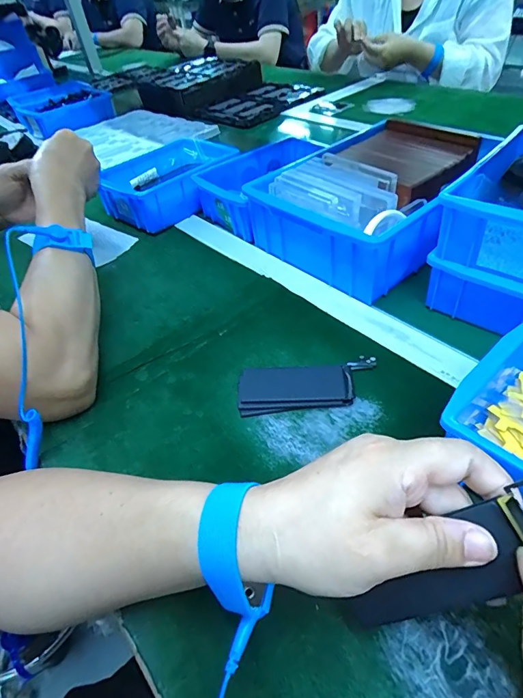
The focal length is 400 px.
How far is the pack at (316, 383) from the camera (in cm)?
35.5
